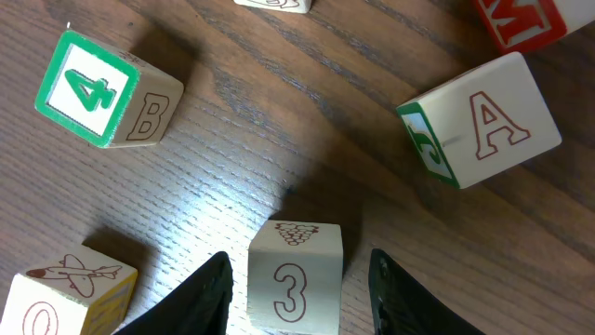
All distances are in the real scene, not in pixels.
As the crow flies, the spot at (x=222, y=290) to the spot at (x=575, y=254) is 130mm.
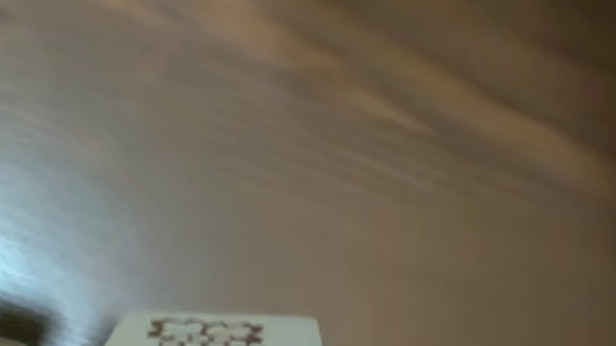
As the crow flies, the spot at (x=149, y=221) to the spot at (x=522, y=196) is 144mm.
